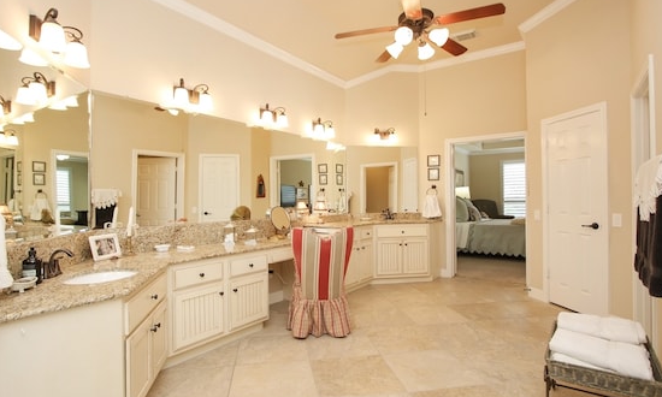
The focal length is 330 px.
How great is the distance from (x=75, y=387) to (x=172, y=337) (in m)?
0.93

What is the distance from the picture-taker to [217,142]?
333 cm

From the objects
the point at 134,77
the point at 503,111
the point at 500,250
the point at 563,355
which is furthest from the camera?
the point at 500,250

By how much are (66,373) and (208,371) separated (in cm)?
113

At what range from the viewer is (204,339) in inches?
100

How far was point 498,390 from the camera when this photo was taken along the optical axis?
2179 millimetres

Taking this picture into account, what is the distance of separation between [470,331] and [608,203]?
1793 mm

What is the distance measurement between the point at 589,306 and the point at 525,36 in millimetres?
3185

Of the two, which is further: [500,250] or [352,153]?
[500,250]

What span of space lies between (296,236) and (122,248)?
1400 mm

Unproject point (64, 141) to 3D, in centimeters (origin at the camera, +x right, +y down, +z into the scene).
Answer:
(-183, -39, 218)

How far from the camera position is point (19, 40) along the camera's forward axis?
182 cm

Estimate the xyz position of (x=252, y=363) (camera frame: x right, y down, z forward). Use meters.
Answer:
(-0.61, 1.27, 2.50)

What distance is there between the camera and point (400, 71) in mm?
5185

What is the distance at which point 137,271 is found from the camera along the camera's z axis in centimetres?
204

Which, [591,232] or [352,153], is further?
[352,153]

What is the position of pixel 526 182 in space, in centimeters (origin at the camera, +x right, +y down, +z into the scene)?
(251, -21, 428)

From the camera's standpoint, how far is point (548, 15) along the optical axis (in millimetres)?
3749

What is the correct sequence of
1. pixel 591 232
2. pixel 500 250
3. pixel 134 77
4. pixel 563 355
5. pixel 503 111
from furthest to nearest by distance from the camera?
1. pixel 500 250
2. pixel 503 111
3. pixel 591 232
4. pixel 134 77
5. pixel 563 355

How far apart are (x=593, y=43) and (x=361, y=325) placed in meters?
3.57

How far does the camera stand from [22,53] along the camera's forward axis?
1.80 metres

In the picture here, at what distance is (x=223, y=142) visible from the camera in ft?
11.1

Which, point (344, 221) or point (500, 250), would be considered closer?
point (344, 221)
